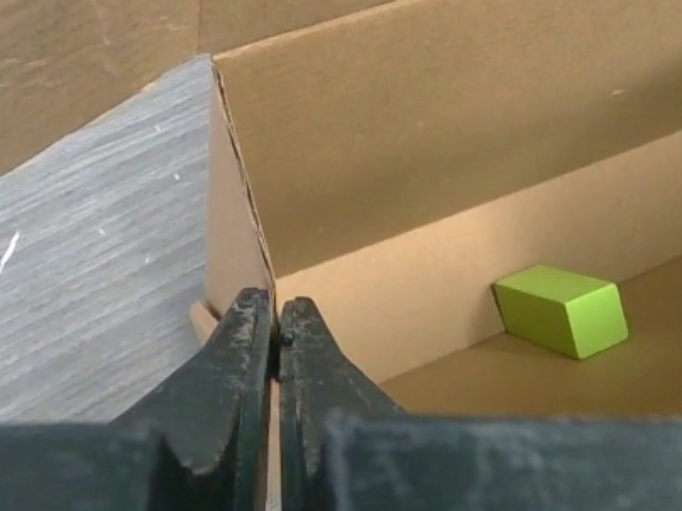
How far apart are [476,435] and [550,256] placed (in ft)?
1.041

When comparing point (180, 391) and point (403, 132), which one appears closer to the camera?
point (180, 391)

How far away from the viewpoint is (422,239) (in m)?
0.330

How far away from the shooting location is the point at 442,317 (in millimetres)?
324

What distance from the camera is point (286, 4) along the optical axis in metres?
0.139

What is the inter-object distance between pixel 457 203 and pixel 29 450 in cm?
29.7

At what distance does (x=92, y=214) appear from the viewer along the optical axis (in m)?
0.320

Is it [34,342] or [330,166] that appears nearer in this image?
[330,166]

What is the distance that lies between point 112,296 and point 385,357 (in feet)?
0.393

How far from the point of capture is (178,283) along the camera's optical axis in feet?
1.042

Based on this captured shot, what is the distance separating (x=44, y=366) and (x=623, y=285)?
256 millimetres

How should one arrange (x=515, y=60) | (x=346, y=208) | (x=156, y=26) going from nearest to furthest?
(x=156, y=26) → (x=515, y=60) → (x=346, y=208)

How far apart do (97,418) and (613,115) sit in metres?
0.239

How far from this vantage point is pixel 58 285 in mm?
307

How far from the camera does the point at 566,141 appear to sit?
298mm

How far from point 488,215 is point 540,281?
0.041m

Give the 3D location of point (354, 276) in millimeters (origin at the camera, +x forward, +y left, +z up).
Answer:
(319, -5, -9)

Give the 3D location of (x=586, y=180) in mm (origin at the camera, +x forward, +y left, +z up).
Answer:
(350, -114, 36)

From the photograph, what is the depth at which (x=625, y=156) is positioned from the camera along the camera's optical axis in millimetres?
355

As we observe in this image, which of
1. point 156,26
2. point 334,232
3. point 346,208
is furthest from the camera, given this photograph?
point 334,232

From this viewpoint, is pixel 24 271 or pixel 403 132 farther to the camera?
pixel 24 271

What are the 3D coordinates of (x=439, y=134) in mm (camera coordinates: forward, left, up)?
(236, -31, 39)

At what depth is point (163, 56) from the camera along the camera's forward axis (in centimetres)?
13.3
